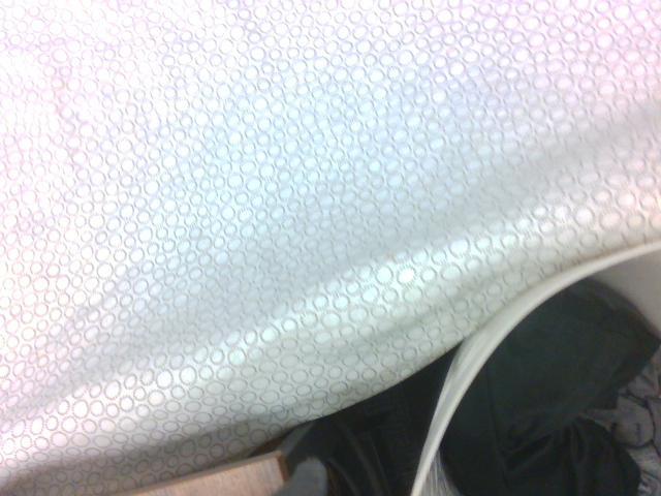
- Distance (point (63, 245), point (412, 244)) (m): 0.390
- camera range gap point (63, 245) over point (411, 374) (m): 0.110
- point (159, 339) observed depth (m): 0.602
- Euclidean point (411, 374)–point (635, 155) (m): 0.262
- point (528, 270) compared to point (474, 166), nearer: point (528, 270)
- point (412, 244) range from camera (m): 0.524
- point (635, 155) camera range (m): 0.499
